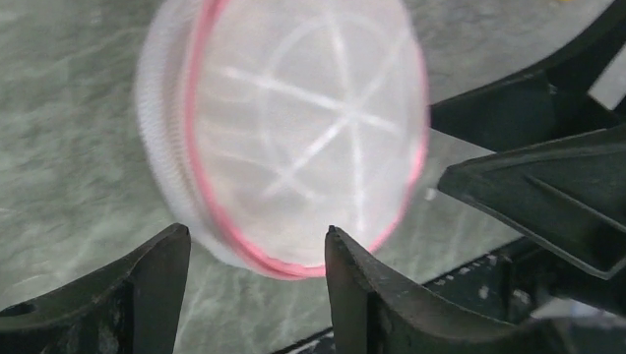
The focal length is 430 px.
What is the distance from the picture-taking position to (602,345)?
3.4 centimetres

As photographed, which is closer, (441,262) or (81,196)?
(81,196)

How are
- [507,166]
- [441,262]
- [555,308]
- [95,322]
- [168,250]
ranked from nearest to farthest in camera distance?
[95,322], [168,250], [507,166], [441,262], [555,308]

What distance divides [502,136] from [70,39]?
0.241 meters

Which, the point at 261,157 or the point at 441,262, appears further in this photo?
the point at 441,262

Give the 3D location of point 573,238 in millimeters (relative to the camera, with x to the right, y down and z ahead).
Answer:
(116, 28, 200)

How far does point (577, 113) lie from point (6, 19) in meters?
0.293

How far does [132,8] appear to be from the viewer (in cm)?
19.1

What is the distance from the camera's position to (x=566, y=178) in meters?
0.190

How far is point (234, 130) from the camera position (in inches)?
7.18

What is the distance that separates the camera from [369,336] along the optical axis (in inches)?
3.18

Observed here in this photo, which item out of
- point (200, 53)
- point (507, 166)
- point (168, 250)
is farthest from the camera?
point (507, 166)

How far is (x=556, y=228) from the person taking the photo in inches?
7.88

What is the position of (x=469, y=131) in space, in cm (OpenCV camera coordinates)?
(9.4, -2.8, 26.8)

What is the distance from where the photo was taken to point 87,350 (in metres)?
0.064

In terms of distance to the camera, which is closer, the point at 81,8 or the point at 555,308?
the point at 81,8

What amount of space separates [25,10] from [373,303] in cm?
18.1

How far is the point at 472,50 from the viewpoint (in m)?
0.342

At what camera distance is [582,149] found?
0.181 m

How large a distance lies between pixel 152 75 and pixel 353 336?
134 millimetres

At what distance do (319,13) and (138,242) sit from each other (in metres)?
0.142

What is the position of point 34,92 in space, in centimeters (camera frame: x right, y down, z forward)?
(-12.0, -3.6, 17.2)

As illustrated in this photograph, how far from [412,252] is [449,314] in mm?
268
